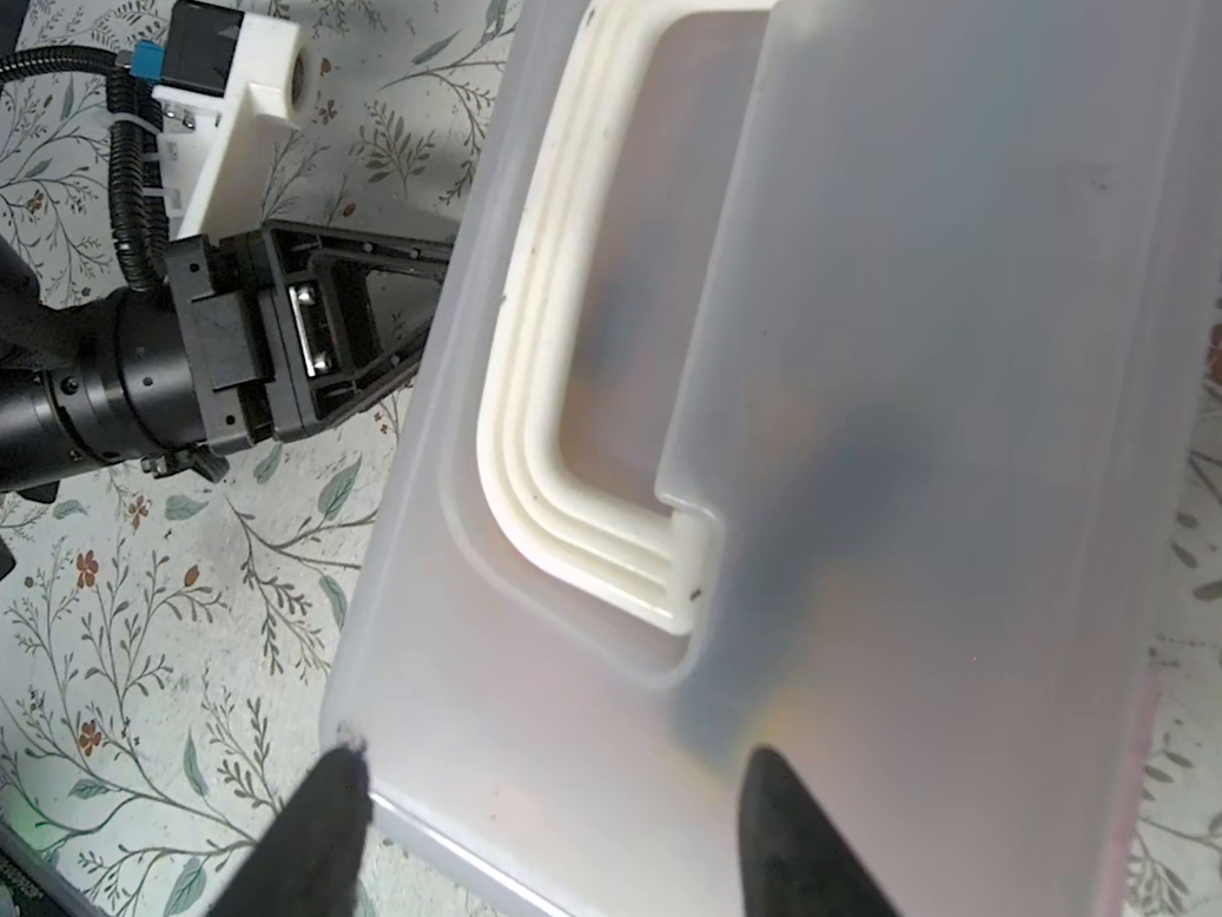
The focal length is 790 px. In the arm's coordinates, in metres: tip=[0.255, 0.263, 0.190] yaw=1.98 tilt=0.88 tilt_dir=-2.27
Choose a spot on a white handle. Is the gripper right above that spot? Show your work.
White handle: at (628, 553)
Going straight down, the gripper lands at: (687, 729)
Error right in the image ~ -0.009 m
Error up in the image ~ 0.028 m
Image right, in the arm's axes = (cos(yaw), sin(yaw)) = (cos(1.98), sin(1.98)) = (-0.398, 0.917)
Image up, in the arm's axes = (-sin(yaw), cos(yaw)) = (-0.917, -0.398)
Move = error right * image right + error up * image up = -0.009 * (-0.398, 0.917) + 0.028 * (-0.917, -0.398) = (-0.022, -0.019) m
Target = tip + move = (0.255, 0.263) + (-0.022, -0.019) = (0.233, 0.244) m
Distance to move = sqrt((-0.022)**2 + (-0.019)**2) = 0.029 m
Lined up (within 0.02 m)? 0.029 >= 0.02, so no
